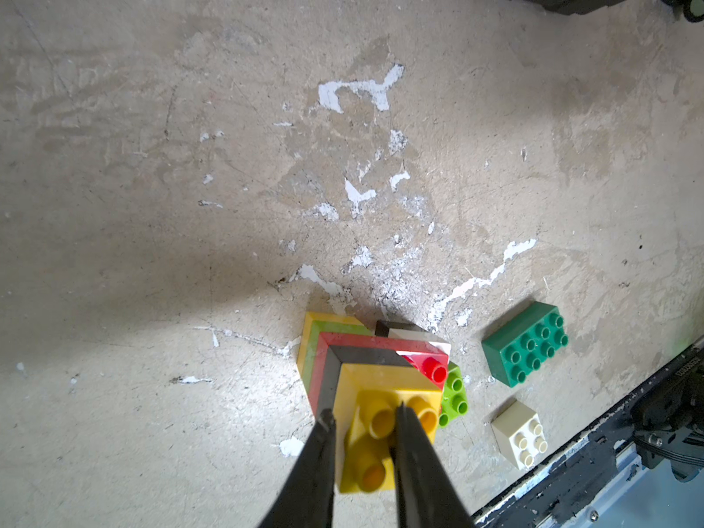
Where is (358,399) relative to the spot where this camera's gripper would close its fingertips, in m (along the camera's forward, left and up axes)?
(-0.008, 0.003, 0.011)

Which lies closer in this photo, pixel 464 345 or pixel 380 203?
pixel 380 203

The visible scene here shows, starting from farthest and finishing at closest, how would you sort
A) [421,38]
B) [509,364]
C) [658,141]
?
[658,141] > [509,364] > [421,38]

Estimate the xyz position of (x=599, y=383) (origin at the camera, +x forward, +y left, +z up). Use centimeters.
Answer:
(27.8, -24.4, -11.0)

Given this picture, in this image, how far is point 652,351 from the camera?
30.3 cm

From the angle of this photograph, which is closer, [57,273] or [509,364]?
[57,273]

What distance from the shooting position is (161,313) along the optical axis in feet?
0.519

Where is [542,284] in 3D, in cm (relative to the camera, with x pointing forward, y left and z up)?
(24.2, -16.2, -1.6)

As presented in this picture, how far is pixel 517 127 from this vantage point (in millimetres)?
220

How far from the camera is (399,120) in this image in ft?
0.620

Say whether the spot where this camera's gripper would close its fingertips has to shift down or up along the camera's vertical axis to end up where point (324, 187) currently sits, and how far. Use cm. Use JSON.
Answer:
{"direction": "up", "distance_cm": 9.2}

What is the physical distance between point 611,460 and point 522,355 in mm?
198

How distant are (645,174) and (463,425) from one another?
289 millimetres

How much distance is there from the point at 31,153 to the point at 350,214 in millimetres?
149

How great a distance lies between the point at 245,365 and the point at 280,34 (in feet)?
0.572

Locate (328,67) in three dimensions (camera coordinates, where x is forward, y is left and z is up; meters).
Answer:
(0.173, 0.013, 0.108)

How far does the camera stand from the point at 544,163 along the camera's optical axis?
23.1 cm

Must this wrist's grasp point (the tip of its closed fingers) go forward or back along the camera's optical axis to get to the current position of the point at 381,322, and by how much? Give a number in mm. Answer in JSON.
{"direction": "forward", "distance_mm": 94}

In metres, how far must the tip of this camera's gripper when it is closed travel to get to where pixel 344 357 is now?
0.026

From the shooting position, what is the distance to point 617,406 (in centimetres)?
29.1

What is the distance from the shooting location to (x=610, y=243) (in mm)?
265

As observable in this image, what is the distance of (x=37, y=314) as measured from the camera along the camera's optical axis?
0.470 ft

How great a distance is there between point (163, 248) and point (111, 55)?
0.086 meters

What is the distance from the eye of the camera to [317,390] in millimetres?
131

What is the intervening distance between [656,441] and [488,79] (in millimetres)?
383

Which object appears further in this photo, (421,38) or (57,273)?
(421,38)

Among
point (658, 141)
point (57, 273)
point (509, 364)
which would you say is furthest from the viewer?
point (658, 141)
